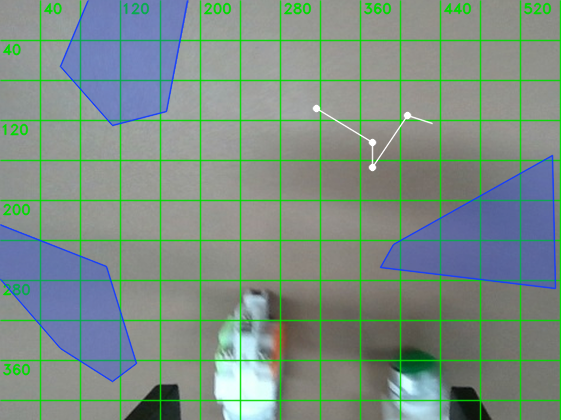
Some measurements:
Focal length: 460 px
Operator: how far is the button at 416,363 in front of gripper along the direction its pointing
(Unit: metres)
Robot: 0.09
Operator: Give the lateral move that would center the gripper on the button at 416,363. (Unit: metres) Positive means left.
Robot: -0.05
